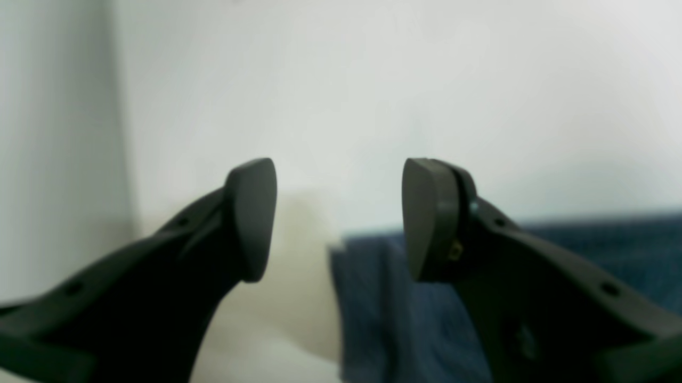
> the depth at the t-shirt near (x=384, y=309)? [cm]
18.4
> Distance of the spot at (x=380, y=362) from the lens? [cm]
18.5
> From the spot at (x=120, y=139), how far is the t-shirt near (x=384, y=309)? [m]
0.365
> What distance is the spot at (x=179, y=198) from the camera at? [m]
0.282
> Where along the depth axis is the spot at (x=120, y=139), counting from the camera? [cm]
34.6
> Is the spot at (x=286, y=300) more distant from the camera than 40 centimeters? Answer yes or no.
no
